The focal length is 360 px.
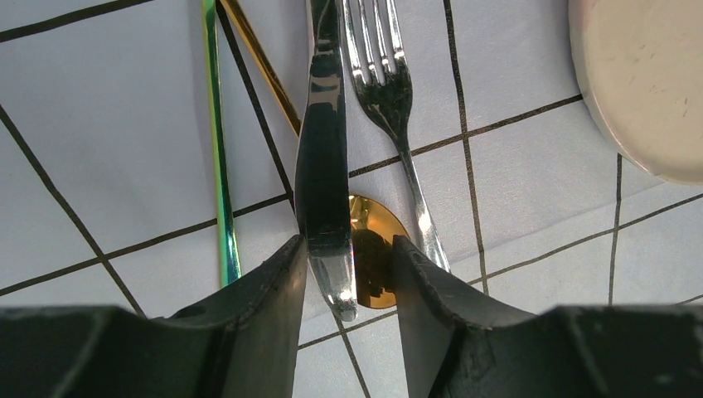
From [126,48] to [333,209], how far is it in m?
0.09

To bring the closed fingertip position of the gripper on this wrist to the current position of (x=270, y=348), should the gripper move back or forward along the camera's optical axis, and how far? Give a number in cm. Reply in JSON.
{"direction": "back", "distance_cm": 7.2}

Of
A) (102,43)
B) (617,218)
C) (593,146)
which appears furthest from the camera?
(617,218)

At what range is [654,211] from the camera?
0.20 m

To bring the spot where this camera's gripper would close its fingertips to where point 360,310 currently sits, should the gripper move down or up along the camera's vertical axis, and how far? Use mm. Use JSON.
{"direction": "down", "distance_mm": 39}

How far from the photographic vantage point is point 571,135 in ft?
0.56

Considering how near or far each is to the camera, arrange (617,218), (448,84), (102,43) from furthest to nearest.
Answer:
(617,218)
(448,84)
(102,43)

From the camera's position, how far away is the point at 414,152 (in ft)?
0.52

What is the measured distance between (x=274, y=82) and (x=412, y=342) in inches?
4.01

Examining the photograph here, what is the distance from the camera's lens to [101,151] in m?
0.13

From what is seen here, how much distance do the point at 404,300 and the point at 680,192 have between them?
0.20 meters

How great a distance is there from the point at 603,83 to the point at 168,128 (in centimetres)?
18.1

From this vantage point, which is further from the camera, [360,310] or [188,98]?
[360,310]

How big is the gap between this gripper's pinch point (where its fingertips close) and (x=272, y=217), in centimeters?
3.6

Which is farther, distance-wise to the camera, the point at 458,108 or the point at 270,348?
the point at 458,108

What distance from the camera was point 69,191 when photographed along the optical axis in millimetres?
134

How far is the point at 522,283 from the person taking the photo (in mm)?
203

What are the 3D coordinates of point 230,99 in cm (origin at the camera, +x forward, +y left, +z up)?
(13.4, 4.6, 3.8)

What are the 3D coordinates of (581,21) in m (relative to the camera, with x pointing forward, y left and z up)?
(0.140, -0.091, 0.071)

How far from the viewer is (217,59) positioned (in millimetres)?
127

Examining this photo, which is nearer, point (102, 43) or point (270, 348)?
point (270, 348)

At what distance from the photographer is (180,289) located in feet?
0.52

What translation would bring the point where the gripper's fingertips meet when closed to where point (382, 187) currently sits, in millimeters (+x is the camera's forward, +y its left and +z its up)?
(11, -15, 23)

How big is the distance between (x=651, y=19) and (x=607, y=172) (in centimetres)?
7.1

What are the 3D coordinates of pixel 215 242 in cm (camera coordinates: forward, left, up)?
(15.4, 6.0, -1.8)

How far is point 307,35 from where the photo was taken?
5.14 inches

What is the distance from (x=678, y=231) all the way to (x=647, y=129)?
8.7 cm
